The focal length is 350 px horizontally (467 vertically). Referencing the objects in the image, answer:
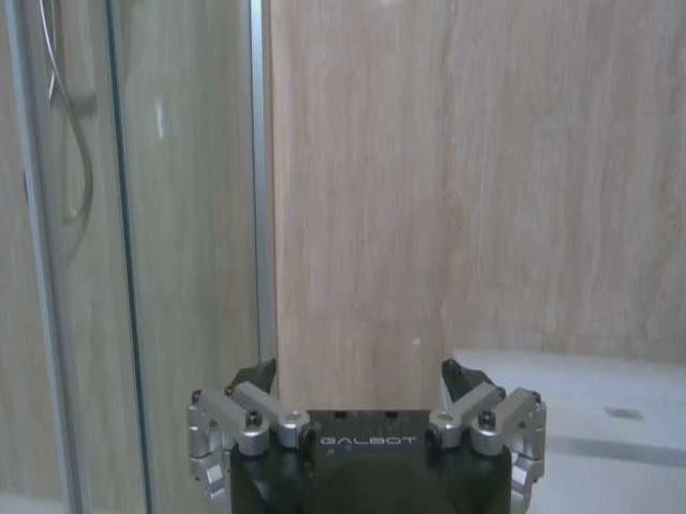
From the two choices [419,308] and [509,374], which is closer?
[509,374]

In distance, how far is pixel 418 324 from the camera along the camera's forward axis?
2.403 feet

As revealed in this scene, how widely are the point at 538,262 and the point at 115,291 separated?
93.1 cm

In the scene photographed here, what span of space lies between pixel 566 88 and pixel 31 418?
4.514ft

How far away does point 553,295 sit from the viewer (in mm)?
688

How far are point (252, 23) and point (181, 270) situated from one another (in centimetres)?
41.6

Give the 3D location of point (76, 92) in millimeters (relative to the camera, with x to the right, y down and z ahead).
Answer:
(-593, -280, 759)

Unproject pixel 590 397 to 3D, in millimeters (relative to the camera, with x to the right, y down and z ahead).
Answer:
(395, 165, 563)

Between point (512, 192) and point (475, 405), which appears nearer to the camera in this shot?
point (475, 405)

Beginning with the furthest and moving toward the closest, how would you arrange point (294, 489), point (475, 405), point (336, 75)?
point (336, 75)
point (475, 405)
point (294, 489)

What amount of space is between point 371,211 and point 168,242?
449mm

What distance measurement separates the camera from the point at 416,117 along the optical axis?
2.210 ft

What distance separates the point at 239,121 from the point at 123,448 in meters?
0.701

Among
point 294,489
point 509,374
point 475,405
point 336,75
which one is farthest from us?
point 336,75

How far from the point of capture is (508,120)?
65.3 cm

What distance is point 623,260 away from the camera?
2.174ft

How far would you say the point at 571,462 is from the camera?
50.5 centimetres

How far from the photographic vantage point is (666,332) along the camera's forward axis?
673 mm

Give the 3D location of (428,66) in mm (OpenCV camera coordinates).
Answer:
(153, -278, 658)

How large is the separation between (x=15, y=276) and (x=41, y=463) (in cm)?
39.5

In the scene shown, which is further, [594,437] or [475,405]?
[594,437]

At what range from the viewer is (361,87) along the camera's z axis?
26.73 inches

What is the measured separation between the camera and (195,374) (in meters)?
0.793
